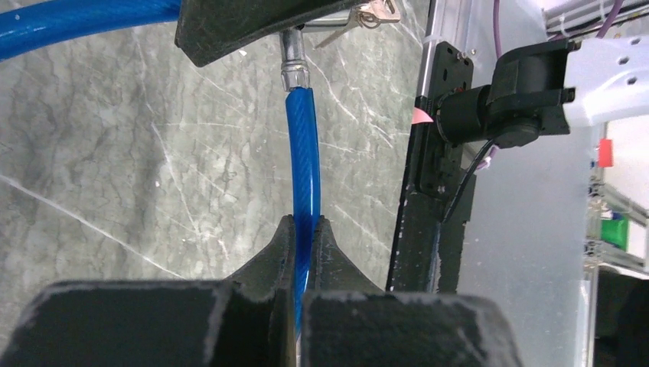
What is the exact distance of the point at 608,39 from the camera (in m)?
0.273

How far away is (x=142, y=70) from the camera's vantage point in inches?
9.82

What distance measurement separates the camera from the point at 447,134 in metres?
0.399

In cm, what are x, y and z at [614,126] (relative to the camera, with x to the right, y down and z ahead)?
(66.7, -13.5, 74.8)

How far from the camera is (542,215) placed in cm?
55.8

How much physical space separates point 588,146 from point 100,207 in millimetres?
828

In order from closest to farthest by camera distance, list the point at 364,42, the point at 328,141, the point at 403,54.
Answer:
the point at 328,141, the point at 364,42, the point at 403,54

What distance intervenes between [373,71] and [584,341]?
0.678 m

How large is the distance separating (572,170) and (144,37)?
72.2 cm

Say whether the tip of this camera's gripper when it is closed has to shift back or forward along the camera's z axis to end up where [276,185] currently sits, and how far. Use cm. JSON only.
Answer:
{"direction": "forward", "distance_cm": 15.6}

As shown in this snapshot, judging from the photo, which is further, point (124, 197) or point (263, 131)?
point (263, 131)

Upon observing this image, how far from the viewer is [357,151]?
0.355 metres

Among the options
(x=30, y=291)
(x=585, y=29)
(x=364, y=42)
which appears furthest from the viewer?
(x=585, y=29)

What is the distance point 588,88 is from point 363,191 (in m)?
0.215

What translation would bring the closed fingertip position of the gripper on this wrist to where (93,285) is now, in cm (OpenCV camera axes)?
(-1.9, -0.7, -11.4)

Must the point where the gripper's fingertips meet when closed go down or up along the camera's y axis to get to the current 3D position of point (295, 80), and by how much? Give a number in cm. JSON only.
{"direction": "up", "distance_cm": 5.9}

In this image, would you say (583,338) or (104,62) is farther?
(583,338)

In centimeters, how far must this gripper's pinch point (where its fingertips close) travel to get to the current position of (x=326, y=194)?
18.5

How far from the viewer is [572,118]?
28.6 cm

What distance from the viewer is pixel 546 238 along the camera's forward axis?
1.854 ft

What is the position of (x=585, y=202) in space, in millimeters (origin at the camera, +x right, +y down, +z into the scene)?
(525, 35, 654)

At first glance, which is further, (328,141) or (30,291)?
(328,141)

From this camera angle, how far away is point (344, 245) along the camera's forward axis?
0.343m

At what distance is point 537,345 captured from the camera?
542 mm

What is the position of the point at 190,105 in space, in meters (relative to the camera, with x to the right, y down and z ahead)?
(-0.108, -0.065, 0.267)

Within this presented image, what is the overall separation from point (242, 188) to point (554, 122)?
289 millimetres

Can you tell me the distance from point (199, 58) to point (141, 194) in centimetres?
16.6
